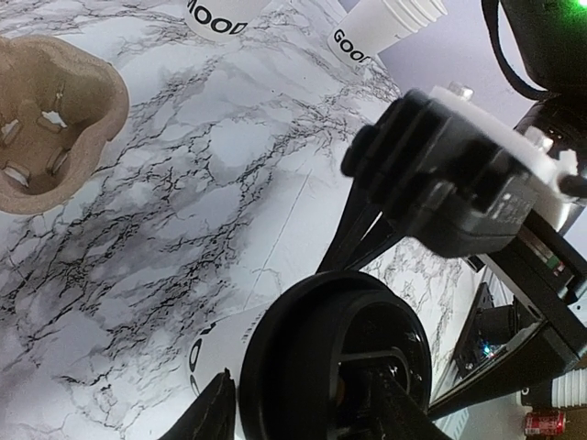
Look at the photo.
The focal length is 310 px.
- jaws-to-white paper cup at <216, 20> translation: left: 7.7 centimetres, then up: 16.0 centimetres, then forward: 22.7 centimetres
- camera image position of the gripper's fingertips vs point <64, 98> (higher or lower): lower
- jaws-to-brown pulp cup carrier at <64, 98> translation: left: 14.6 centimetres, then up: 9.9 centimetres, then forward: 9.9 centimetres
